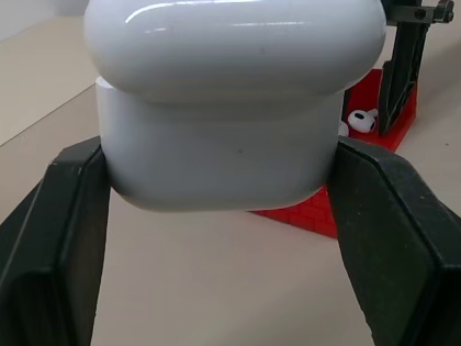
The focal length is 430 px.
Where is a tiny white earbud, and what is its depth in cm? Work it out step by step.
Location: (363, 122)
Edge pixels: (348, 122), (374, 121)
Size in the image = sqrt((374 - 348)^2 + (122 - 121)^2) = 26 px
Physical size ≈ 1.7 cm
Depth = focal length * physical size / size in the image = 430 * 1.7 / 26 = 28.1 cm
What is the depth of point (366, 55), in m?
0.071
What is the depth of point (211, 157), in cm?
8.7
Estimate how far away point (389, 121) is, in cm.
27.6
